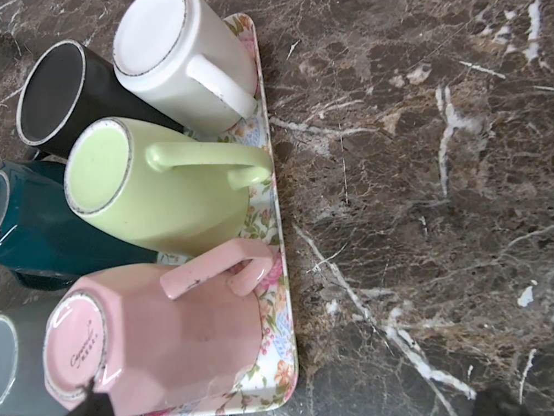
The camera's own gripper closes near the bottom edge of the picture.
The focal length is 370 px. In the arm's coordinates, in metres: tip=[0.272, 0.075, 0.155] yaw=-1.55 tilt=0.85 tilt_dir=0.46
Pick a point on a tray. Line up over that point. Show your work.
Tray: pixel (266, 214)
Where the gripper would land: (403, 358)
Gap right in the image ~ -0.094 m
Gap up in the image ~ 0.091 m
Image right, in the arm's axes = (cos(yaw), sin(yaw)) = (cos(-1.55), sin(-1.55)) = (0.021, -1.000)
Image up, in the arm's axes = (-sin(yaw), cos(yaw)) = (1.000, 0.021)
Move = gap right * image right + gap up * image up = -0.094 * (0.021, -1.000) + 0.091 * (1.000, 0.021) = (0.089, 0.096) m
New position = tip + move = (0.272, 0.075) + (0.089, 0.096) = (0.361, 0.171) m
Length of the move = sqrt(0.089**2 + 0.096**2) = 0.131 m
Lined up to begin with (within 0.02 m)? 0.131 >= 0.02, so no
